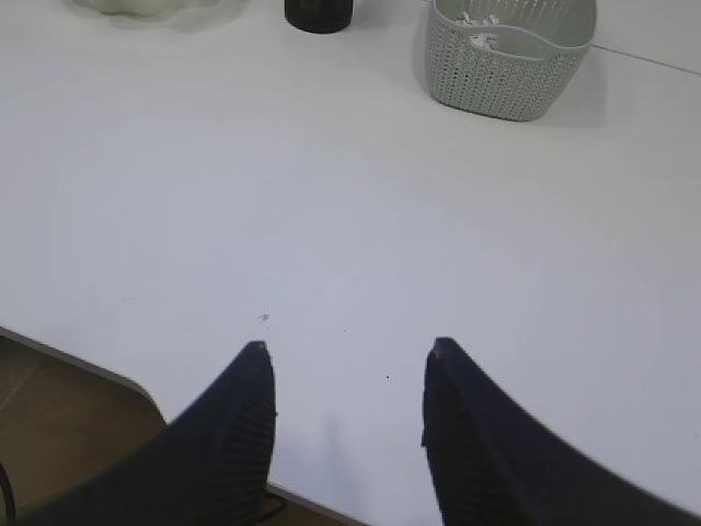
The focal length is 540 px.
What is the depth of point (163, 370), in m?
0.346
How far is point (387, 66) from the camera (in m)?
0.585
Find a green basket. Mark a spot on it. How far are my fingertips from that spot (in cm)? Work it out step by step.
Where the fingertips would meet: at (347, 354), depth ≈ 12.1 cm
Green basket: at (509, 56), depth ≈ 47.8 cm
Forward = object depth − fingertip depth = 47.8 − 12.1 = 35.7 cm
Right of the fingertips ≈ 14.0 cm
Down from the fingertips ≈ -18.9 cm
Total distance = √(forward² + right² + down²) = √(35.7² + 14.0² + (-18.9)²) = 42.8 cm
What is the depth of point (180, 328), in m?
0.366
